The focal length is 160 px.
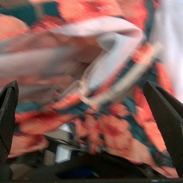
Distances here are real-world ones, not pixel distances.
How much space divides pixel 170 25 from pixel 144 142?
0.786ft

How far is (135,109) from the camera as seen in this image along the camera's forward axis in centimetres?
35.5

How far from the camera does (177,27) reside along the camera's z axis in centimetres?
29.5

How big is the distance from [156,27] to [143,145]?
245 mm

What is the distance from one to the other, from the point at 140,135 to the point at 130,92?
10.3 centimetres

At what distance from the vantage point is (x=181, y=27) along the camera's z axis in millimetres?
292

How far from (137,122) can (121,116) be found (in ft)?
0.127

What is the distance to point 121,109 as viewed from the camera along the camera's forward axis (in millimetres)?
392

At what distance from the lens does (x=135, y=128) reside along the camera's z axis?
38.3 cm

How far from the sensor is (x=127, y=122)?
0.391 meters

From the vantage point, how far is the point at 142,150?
38.6 cm

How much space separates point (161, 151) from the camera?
1.157 ft

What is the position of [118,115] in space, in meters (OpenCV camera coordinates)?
(0.062, 0.057, 0.400)

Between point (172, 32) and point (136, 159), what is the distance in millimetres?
279

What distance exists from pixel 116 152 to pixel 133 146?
0.170 ft

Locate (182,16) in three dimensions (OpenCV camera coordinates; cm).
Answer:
(14.6, -12.2, 28.8)

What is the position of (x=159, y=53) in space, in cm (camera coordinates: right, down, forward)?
(12.3, -6.9, 32.0)

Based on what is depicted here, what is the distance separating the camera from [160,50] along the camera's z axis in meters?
0.317
